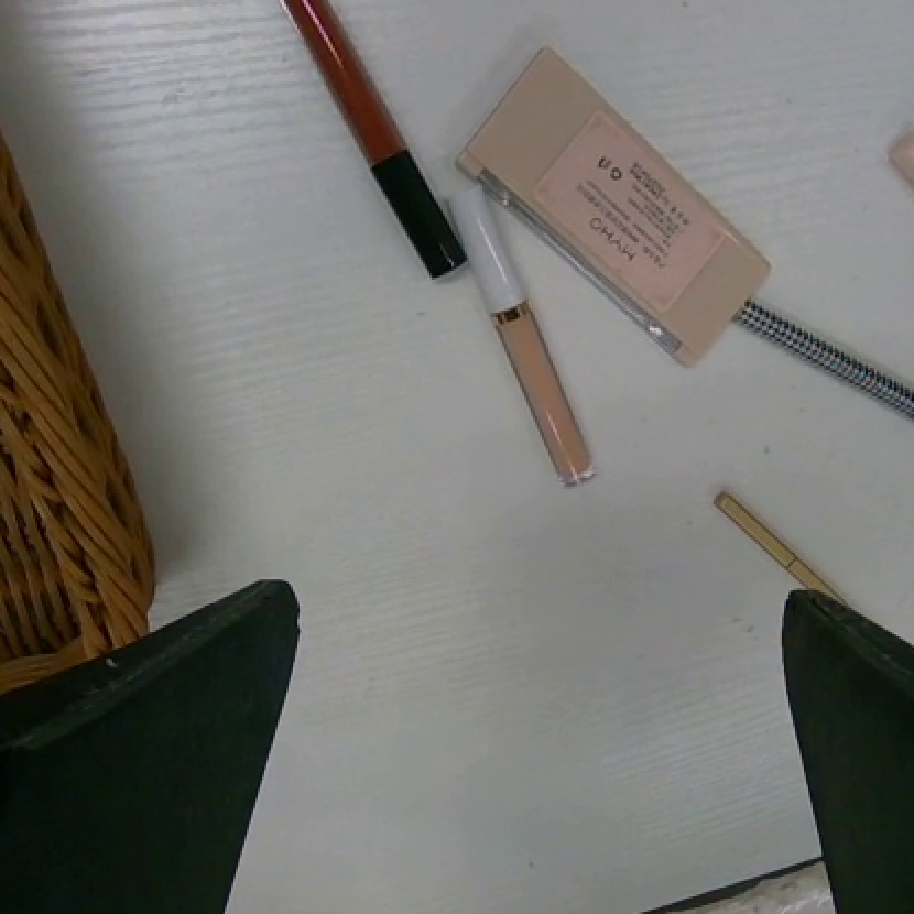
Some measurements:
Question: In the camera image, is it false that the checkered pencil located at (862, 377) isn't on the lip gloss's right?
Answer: Yes.

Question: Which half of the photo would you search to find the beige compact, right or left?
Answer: Right.

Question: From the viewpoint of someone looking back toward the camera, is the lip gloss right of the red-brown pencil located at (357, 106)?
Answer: No.

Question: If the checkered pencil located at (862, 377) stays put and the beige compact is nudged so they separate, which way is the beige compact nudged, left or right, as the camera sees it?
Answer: Left.

